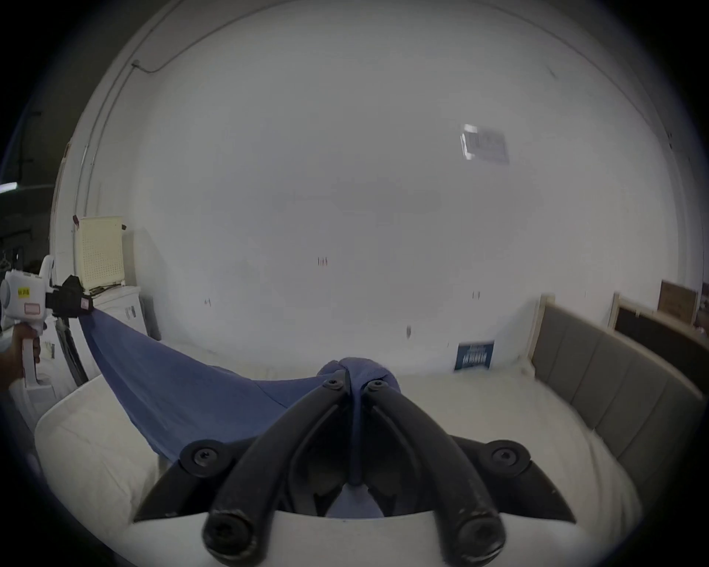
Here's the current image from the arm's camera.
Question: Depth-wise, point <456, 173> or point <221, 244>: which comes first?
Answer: Point <456, 173>

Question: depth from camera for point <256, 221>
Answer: Approximately 31.6 inches

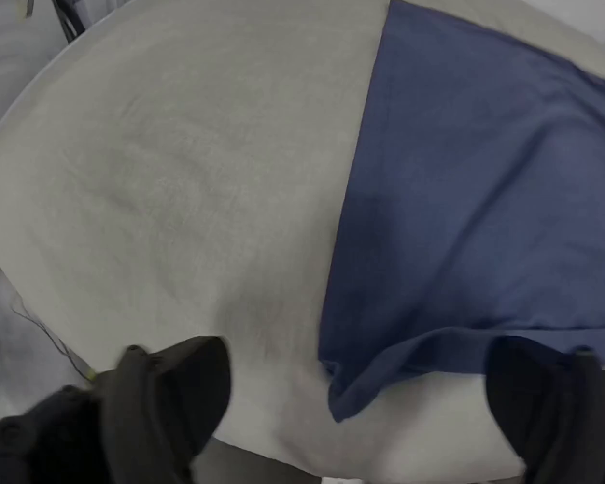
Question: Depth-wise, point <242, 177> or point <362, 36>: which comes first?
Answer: Point <242, 177>

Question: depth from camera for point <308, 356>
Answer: Approximately 5.3 inches

